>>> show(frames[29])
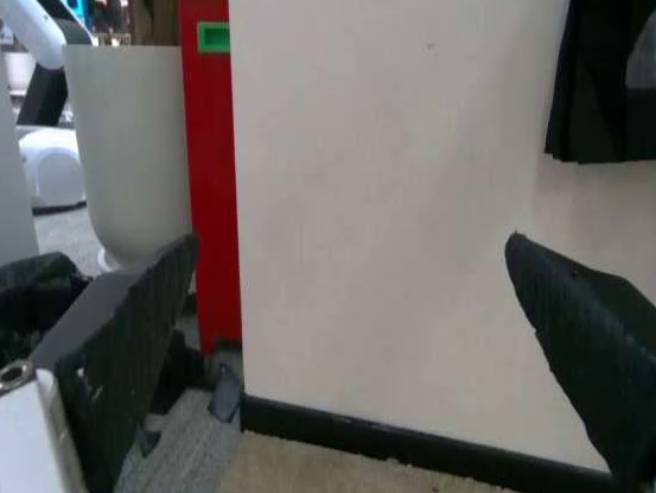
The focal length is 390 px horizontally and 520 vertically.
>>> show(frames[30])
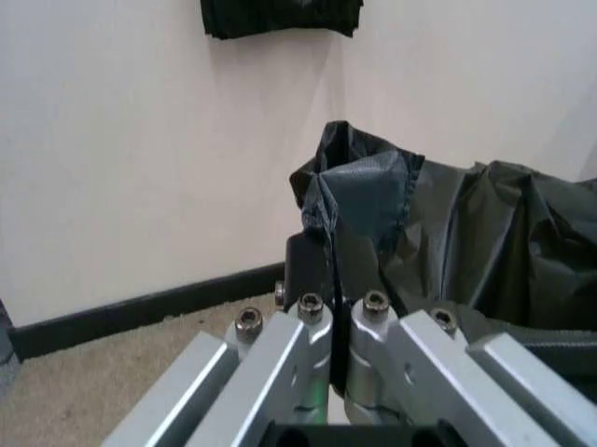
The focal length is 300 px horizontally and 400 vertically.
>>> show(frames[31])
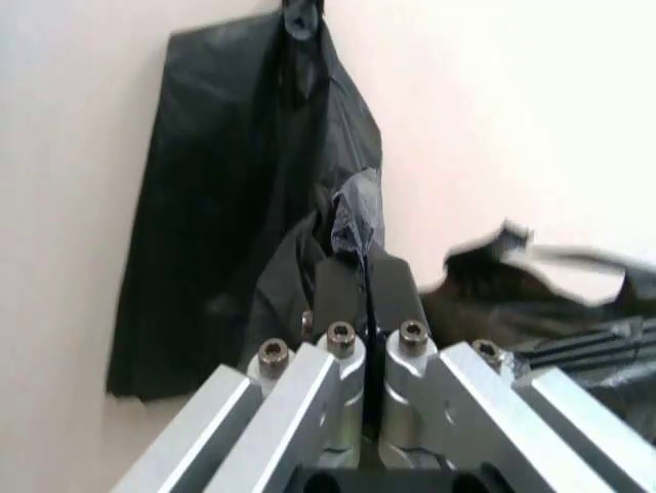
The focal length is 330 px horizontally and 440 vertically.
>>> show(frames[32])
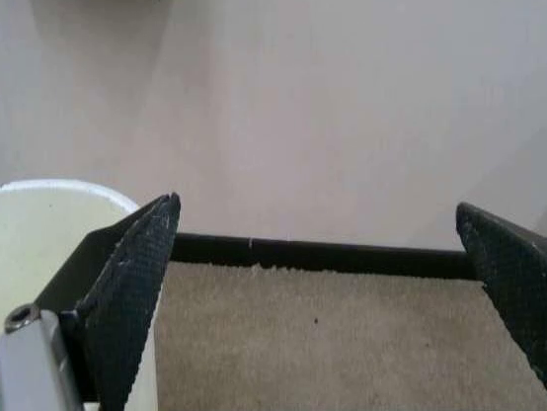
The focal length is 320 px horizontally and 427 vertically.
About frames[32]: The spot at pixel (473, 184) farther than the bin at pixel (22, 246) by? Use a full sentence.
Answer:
The distance from the camera to the spot at pixel (473, 184) exceeds that to the bin at pixel (22, 246) by 0.276 meters.
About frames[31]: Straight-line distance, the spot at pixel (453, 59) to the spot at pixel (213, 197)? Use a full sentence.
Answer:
A straight line from the spot at pixel (453, 59) to the spot at pixel (213, 197) would be 0.446 meters long.
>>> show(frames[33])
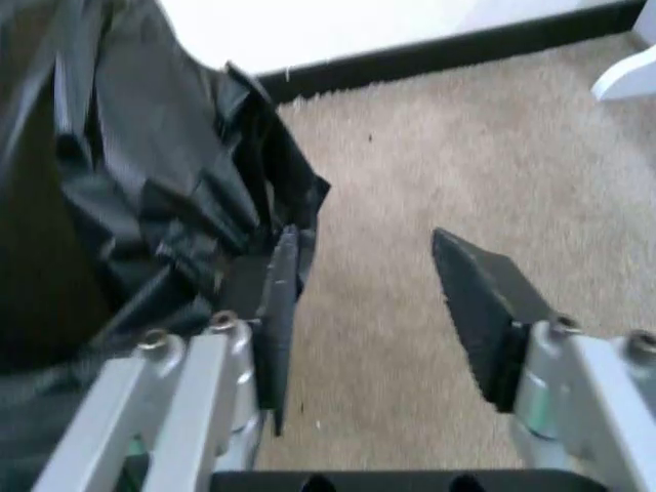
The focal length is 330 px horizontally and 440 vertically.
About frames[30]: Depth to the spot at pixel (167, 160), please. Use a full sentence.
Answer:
The distance from the camera to the spot at pixel (167, 160) is 0.537 meters.
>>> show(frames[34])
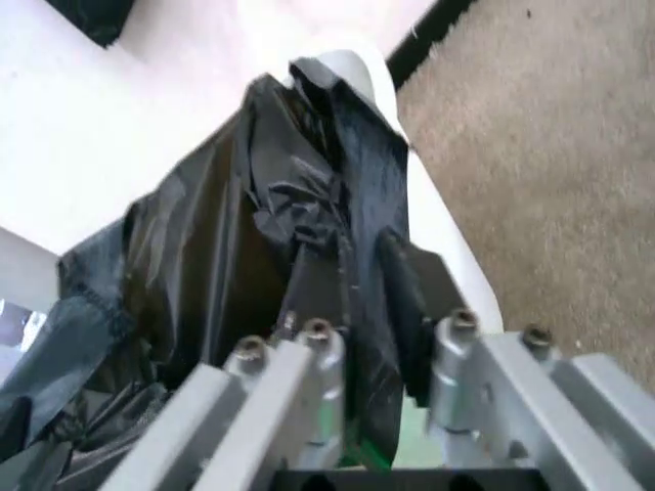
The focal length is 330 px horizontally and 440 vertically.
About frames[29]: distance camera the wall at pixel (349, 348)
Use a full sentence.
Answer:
The range from the camera to the wall at pixel (349, 348) is 0.617 meters.
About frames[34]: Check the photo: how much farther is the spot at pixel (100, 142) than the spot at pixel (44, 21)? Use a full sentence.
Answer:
Along the viewing axis, the spot at pixel (100, 142) lies beyond the spot at pixel (44, 21) by 0.116 meters.
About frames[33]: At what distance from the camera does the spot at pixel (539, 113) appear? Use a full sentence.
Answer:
The camera is separated from the spot at pixel (539, 113) by 0.584 meters.
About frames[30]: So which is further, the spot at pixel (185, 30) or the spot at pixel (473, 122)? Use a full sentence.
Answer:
Of the spot at pixel (185, 30) and the spot at pixel (473, 122), the one farther from the camera is the spot at pixel (473, 122).
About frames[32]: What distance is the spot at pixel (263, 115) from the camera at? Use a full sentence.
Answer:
The photo places the spot at pixel (263, 115) at a depth of 0.553 meters.
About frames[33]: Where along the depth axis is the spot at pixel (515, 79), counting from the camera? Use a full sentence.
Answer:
The photo places the spot at pixel (515, 79) at a depth of 0.626 meters.
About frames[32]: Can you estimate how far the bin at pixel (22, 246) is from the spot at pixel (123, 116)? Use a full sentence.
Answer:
The direct distance between the spot at pixel (123, 116) and the bin at pixel (22, 246) works out to 0.286 meters.
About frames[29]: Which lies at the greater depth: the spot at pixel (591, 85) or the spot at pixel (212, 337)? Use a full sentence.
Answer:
Seen from the camera, of the spot at pixel (591, 85) and the spot at pixel (212, 337) the further one is the spot at pixel (212, 337).
